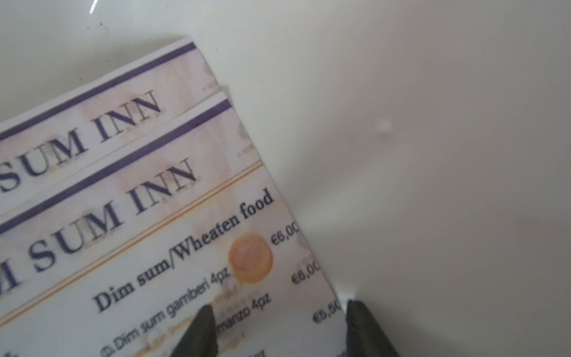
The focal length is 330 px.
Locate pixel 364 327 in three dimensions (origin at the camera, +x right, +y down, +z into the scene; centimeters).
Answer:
(2.0, 3.4, 8.6)

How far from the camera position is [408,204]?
0.09 metres

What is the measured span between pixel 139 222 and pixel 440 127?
0.09 metres

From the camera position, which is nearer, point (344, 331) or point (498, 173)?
point (498, 173)

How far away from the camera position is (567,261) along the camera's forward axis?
0.07m

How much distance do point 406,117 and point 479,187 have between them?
0.074 ft

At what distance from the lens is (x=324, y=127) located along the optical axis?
0.10m

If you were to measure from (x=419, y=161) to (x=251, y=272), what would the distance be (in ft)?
0.19

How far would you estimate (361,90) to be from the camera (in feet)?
0.28

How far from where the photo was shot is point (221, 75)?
0.361 ft

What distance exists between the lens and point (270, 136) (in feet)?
0.35

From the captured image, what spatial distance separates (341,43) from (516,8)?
0.04 metres

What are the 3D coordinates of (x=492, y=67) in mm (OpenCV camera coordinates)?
(46, -23, 70)

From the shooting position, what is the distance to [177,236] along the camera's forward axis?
99mm

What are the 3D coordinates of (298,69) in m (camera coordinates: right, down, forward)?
(0.004, -0.031, 0.095)

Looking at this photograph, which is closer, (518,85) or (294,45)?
(518,85)

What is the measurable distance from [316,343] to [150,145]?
0.07 metres

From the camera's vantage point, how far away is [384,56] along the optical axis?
0.266ft

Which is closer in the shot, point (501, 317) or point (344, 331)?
point (501, 317)

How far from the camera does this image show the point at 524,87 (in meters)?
0.07
